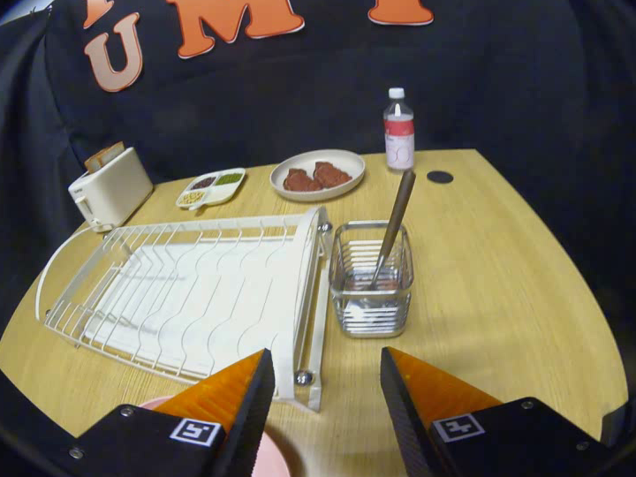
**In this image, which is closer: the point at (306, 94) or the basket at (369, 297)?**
When the point at (306, 94) and the basket at (369, 297) are compared by distance to the camera, the closer is the basket at (369, 297).

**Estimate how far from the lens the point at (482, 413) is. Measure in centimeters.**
The camera is separated from the point at (482, 413) by 6.4 cm.

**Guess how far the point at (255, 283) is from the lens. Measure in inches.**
The point at (255, 283) lies at roughly 14.3 in from the camera.

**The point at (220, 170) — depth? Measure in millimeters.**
Relative to the camera, the point at (220, 170) sits at a depth of 789 mm.

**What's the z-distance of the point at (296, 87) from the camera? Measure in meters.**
Measured from the camera, the point at (296, 87) is 0.590 m away.

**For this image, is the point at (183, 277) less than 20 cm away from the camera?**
no

